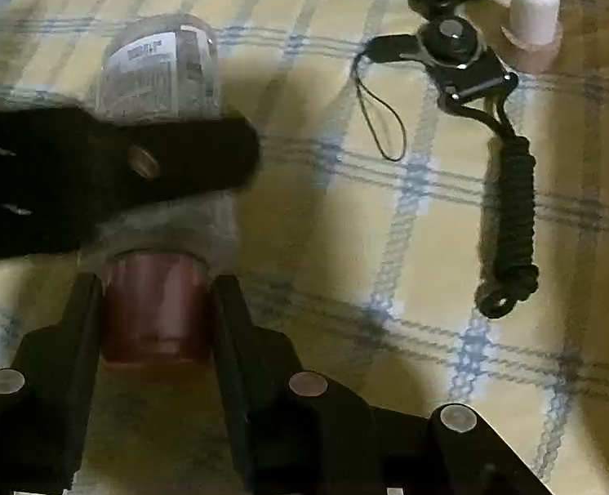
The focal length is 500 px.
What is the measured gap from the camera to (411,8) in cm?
17.9

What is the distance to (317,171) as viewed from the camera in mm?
159

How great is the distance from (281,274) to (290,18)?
0.347 ft

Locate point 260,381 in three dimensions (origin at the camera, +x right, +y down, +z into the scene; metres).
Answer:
(-0.007, 0.024, 0.088)

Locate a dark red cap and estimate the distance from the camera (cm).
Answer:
[156, 309], 11.2 cm

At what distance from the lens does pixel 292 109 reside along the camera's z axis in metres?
0.170

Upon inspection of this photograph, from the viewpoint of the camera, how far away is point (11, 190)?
0.057 m

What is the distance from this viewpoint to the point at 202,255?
0.405 ft

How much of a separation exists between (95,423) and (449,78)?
0.516ft

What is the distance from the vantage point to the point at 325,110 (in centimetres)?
16.8

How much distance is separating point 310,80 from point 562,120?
0.092 metres

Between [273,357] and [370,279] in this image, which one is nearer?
[273,357]

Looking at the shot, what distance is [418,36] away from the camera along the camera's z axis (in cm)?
16.8

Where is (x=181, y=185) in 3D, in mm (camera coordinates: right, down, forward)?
(-26, -13, 105)

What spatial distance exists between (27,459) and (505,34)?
175 mm

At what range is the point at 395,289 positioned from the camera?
141 mm

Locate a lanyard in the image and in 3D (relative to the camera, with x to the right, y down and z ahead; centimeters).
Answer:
(452, 23), at (5.6, -7.3, 15.9)

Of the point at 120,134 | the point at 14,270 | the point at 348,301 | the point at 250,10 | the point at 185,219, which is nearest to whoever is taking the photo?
the point at 120,134

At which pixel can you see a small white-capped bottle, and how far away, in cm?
(534, 6), 13.6 cm

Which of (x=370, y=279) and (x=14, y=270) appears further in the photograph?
(x=14, y=270)
